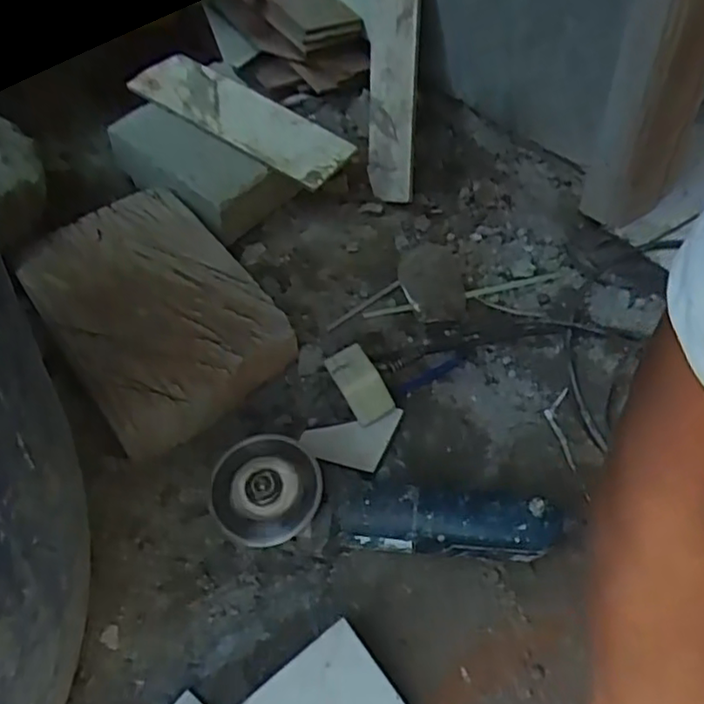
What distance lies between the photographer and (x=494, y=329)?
0.76 m

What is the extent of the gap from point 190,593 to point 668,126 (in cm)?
63.8

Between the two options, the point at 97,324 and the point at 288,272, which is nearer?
the point at 97,324

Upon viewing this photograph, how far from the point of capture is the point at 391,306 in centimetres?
78.2

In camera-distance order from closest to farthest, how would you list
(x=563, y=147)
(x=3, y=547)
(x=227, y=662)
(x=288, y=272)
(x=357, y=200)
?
1. (x=3, y=547)
2. (x=227, y=662)
3. (x=563, y=147)
4. (x=288, y=272)
5. (x=357, y=200)

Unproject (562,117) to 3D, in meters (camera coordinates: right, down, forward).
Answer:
(0.242, -0.270, 0.769)

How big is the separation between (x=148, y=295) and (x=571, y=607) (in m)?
0.51

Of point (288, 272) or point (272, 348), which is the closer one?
point (272, 348)

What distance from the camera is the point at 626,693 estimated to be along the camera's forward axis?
29.7cm

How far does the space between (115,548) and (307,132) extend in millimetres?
563

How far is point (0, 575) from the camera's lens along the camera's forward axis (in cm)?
33.7

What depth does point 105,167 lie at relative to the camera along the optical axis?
97.4cm

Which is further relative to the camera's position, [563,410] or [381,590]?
[563,410]

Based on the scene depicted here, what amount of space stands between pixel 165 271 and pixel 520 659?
1.712 feet

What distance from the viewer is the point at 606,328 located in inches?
27.82

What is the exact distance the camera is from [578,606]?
55.2cm

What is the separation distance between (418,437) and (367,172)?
1.426 ft

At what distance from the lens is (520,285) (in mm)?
787

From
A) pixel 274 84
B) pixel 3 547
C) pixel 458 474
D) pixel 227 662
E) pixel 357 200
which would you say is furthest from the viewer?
pixel 274 84

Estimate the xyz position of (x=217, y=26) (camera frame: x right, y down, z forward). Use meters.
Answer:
(-0.233, -0.563, 1.155)

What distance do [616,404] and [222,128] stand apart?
0.59 metres

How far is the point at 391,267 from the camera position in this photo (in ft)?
2.71

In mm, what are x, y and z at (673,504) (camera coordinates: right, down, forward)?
(131, 62, 272)
